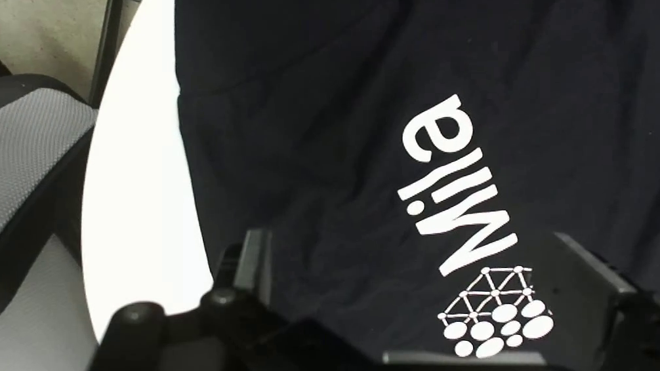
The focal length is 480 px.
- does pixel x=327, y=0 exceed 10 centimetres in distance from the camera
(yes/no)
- Yes
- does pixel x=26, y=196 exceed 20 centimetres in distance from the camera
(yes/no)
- Yes
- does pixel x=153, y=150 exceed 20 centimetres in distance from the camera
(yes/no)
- Yes
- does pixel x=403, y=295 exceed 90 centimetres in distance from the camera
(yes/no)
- No
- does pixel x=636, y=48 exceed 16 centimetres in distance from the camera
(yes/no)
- Yes
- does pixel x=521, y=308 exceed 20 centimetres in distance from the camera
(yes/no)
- Yes
